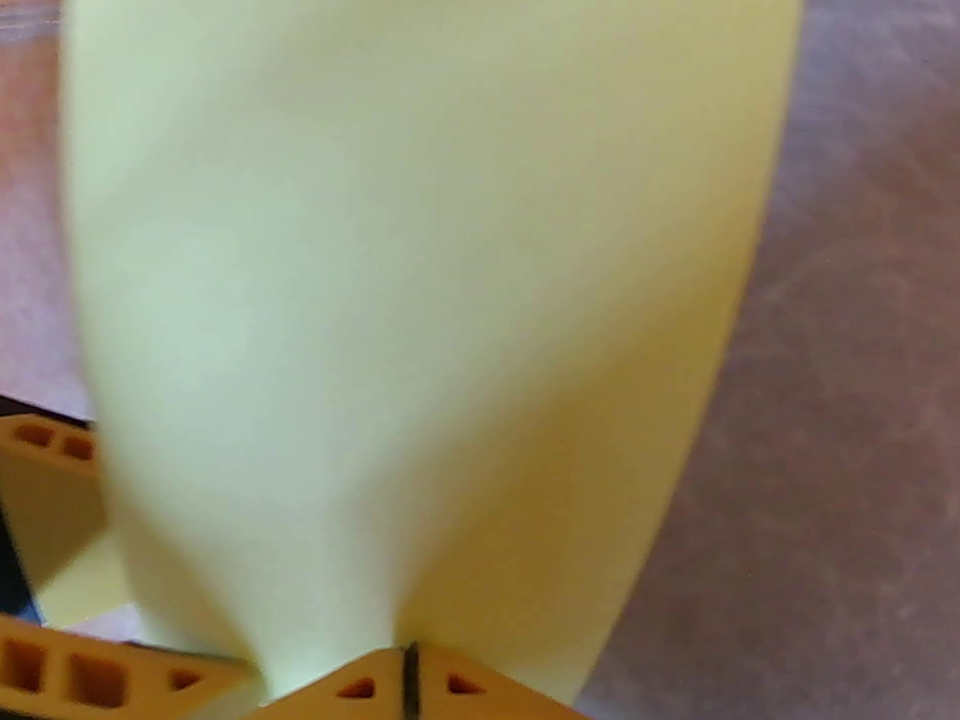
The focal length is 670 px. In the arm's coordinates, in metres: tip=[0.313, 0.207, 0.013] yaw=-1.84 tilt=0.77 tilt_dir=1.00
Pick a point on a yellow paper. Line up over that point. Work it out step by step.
Yellow paper: pixel (416, 181)
Going straight down, the gripper lands at: (445, 627)
Error right in the picture: about 0.004 m
Error up in the picture: about 0.067 m
Picture right, in the arm's axes = (cos(yaw), sin(yaw)) = (cos(-1.84), sin(-1.84)) = (-0.266, -0.964)
Picture up, in the arm's axes = (-sin(yaw), cos(yaw)) = (0.964, -0.266)
Move = error right * picture right + error up * picture up = 0.004 * (-0.266, -0.964) + 0.067 * (0.964, -0.266) = (0.064, -0.022) m
New position = tip + move = (0.313, 0.207) + (0.064, -0.022) = (0.377, 0.185) m
Distance to move = sqrt(0.064^2 + (-0.022)^2) = 0.068 m
Lined up before moving (within 0.02 m)? 0.068 >= 0.02, so no
